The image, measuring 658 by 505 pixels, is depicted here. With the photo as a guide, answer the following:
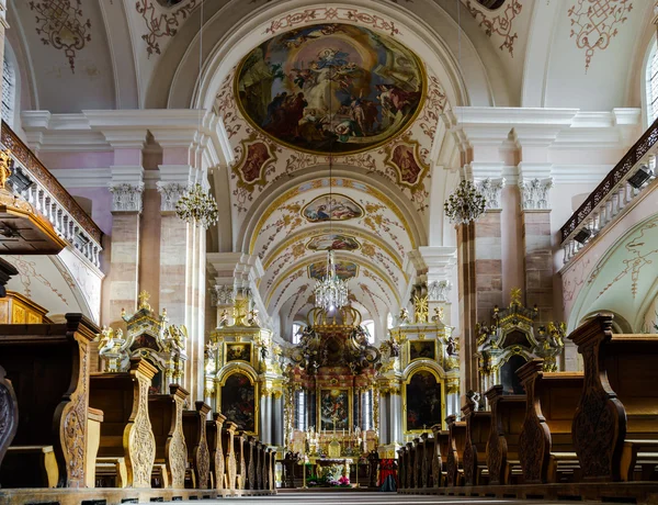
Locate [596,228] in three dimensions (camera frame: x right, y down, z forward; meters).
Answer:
(4.30, -0.38, 15.02)

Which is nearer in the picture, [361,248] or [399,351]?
[399,351]

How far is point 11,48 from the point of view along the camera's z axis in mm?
17297

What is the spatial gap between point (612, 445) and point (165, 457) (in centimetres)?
456

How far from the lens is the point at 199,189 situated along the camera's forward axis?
50.4 ft

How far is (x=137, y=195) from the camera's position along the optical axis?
1706 cm

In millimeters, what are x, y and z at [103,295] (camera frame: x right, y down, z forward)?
(-4055, 780, 16797)

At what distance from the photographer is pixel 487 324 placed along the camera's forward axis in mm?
16344

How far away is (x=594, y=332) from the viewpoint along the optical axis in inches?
233

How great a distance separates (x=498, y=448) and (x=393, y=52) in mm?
14320

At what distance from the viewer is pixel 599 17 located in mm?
16766

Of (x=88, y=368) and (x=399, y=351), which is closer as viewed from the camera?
(x=88, y=368)

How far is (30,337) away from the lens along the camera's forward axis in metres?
5.84

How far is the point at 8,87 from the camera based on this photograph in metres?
17.4

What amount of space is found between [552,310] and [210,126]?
7.16 metres

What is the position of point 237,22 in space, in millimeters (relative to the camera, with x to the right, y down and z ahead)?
(-1777, -4457, 18109)

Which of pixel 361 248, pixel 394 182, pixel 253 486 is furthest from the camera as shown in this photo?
pixel 361 248

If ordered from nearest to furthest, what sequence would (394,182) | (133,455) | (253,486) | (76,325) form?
(76,325) < (133,455) < (253,486) < (394,182)

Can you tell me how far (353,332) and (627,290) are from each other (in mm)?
15860

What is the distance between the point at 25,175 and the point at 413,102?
37.2 feet

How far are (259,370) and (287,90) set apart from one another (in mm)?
7032

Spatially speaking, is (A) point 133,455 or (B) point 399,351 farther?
(B) point 399,351

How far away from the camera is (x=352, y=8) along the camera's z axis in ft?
60.7
